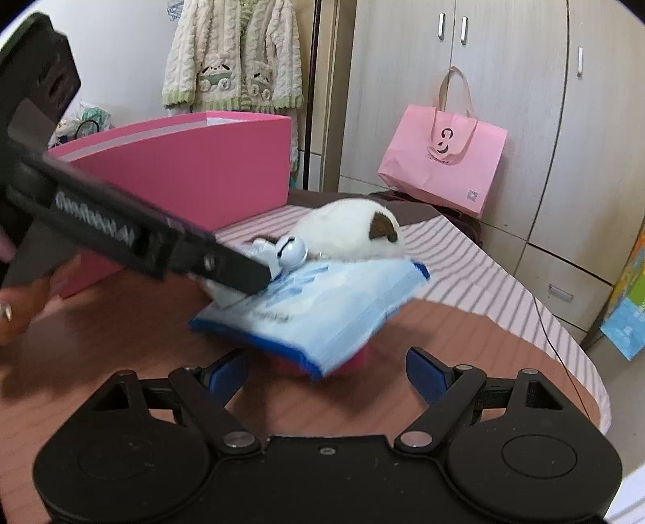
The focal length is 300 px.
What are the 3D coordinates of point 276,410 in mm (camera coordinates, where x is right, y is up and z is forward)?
(-26, -65, 147)

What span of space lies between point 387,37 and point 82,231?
105.2 centimetres

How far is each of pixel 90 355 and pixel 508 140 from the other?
96.4 cm

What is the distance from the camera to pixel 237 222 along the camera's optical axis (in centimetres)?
31.7

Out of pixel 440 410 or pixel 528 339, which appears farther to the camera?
pixel 528 339

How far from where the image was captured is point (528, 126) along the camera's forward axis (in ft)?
2.005

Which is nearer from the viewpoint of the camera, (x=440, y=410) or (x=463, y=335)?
(x=440, y=410)

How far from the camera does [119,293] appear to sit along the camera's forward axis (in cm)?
20.4

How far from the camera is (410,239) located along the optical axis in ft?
1.174

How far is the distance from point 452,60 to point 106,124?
1484 mm

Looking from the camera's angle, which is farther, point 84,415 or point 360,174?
point 360,174

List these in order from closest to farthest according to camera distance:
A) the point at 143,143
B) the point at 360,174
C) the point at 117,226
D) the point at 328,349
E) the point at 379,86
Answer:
1. the point at 117,226
2. the point at 328,349
3. the point at 143,143
4. the point at 379,86
5. the point at 360,174

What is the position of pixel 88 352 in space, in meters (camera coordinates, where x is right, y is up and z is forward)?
(-0.161, -0.045, 0.153)

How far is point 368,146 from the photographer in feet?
3.127

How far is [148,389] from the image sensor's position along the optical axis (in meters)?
0.083

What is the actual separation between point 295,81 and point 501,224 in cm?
91.8

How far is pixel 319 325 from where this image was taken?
0.114 meters

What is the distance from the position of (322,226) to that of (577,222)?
2.837 feet

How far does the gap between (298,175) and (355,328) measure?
1.349 m

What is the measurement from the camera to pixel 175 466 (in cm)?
4.5

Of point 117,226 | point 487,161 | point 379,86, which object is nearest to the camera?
point 117,226

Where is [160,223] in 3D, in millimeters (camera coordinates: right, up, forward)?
(-56, 21, 88)

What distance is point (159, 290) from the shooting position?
213 mm
